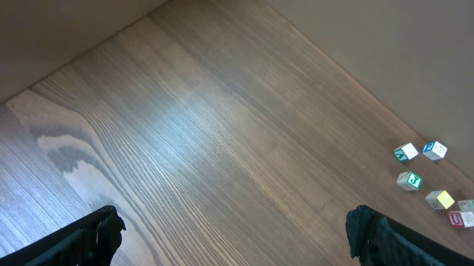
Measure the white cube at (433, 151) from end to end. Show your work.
Actual size ≈ 4.0 cm
Endpoints: (429, 158), (439, 143)
Size in pixels = √((439 − 429)² + (158 − 143)²) = 18 px
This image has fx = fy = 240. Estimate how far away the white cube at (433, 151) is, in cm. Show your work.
Depth = focal length × actual size ÷ size in pixels = 240 × 4.0 ÷ 18 = 53.3 cm
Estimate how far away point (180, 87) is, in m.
0.57
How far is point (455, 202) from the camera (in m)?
0.55
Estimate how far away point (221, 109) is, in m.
0.56
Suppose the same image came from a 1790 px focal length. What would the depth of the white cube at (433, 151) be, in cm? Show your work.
Depth = focal length × actual size ÷ size in pixels = 1790 × 4.0 ÷ 18 = 397.8 cm
